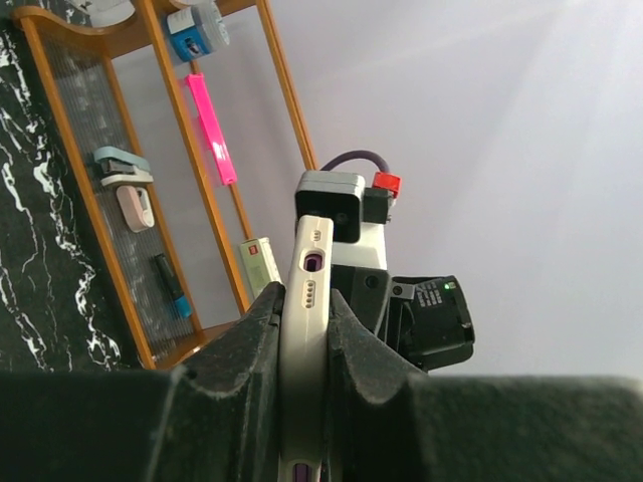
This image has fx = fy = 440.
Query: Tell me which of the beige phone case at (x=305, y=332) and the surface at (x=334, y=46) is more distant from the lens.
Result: the surface at (x=334, y=46)
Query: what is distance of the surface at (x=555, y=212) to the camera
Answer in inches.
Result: about 28.0 inches
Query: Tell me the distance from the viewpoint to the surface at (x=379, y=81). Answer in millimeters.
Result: about 712 millimeters
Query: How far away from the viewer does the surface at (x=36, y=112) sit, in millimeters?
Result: about 514 millimeters
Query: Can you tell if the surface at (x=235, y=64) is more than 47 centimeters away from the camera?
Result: yes
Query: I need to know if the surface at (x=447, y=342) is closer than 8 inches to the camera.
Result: no
